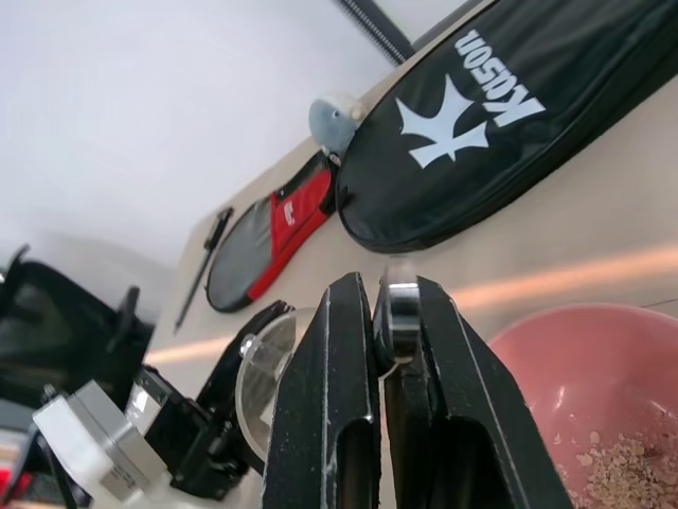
Could you check which is nearer to the camera, the spoon seen at <402, 308> or the spot at pixel <369, 248>? -> spoon seen at <402, 308>
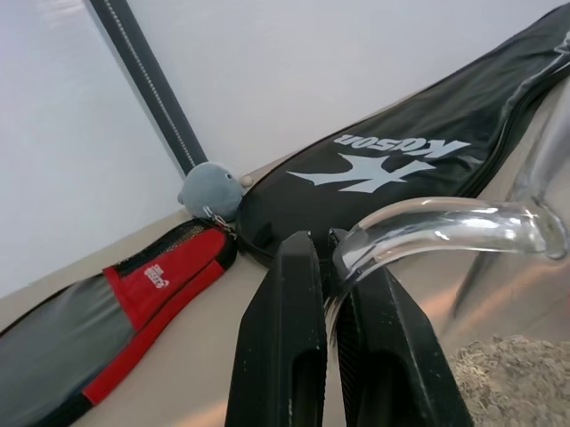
Could you check which is nearer to the camera, the oatmeal seen at <507, 374> or the spot at pixel <166, 13>? -> oatmeal seen at <507, 374>
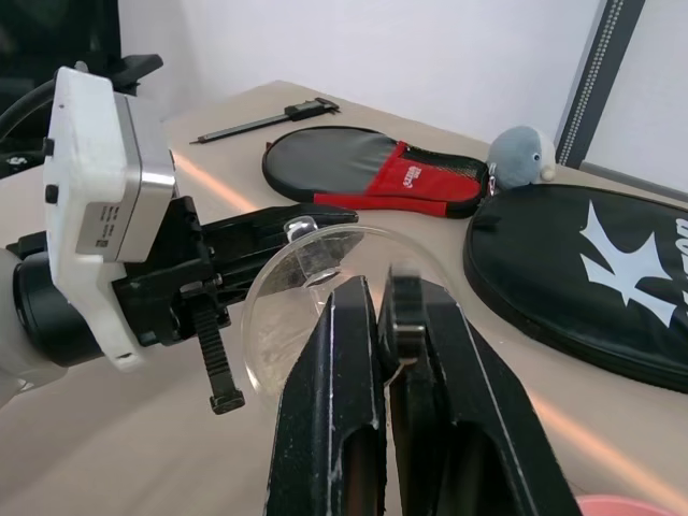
Could you check which is nearer to the camera, the spot at pixel <540, 354> or the spoon seen at <400, 342>? -> spoon seen at <400, 342>
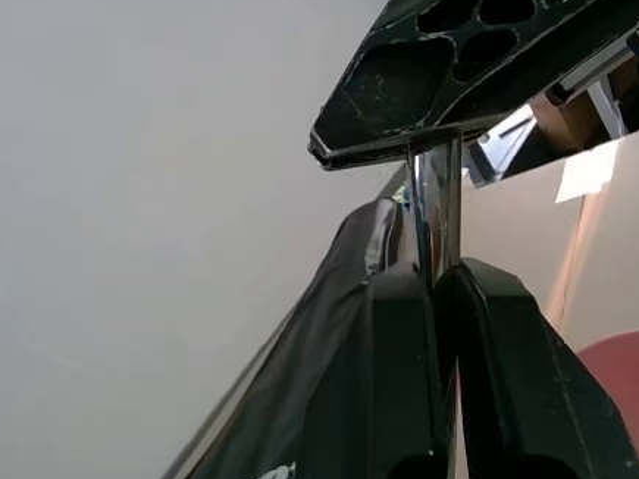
Could you check which is nearer to the camera, the spoon seen at <429, 190> or the spot at pixel <281, 460>? -> spoon seen at <429, 190>
